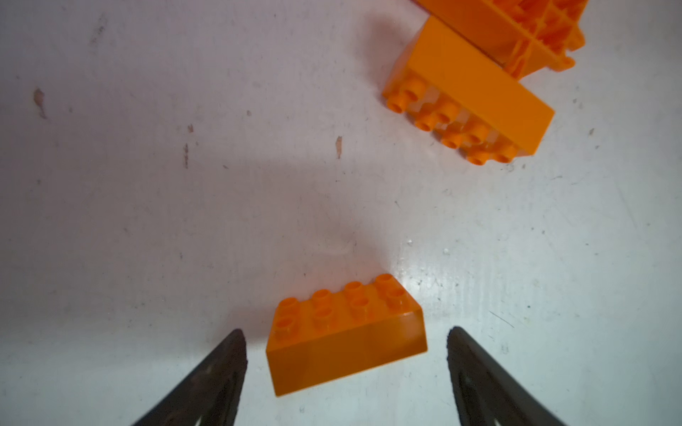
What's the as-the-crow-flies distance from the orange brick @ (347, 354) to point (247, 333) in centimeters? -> 5.5 cm.
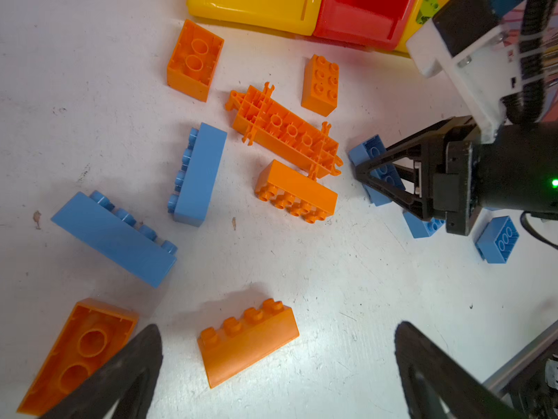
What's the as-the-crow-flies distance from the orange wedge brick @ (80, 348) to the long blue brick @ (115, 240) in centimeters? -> 5.5 cm.
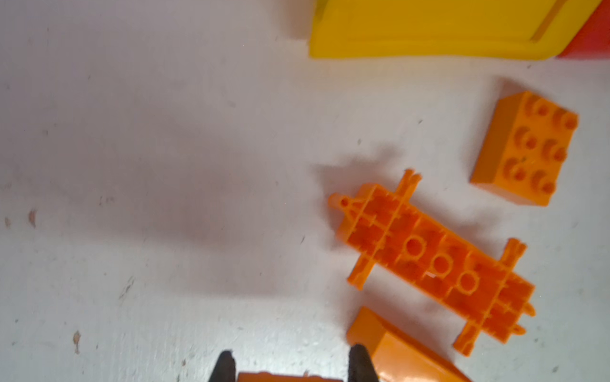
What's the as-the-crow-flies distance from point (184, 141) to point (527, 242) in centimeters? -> 20.1 cm.
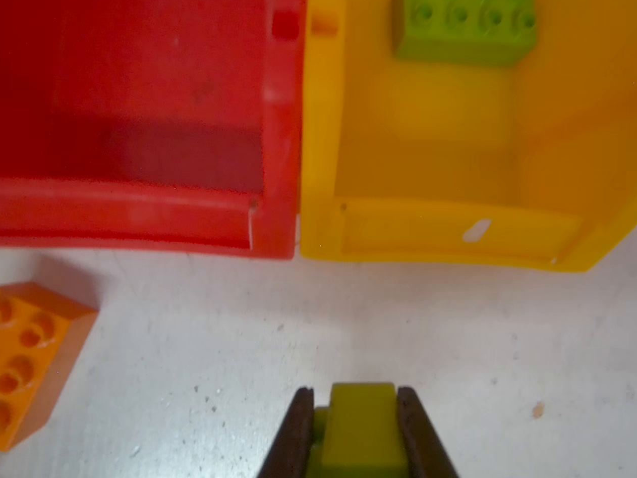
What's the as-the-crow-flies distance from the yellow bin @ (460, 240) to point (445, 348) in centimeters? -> 6.3 cm.
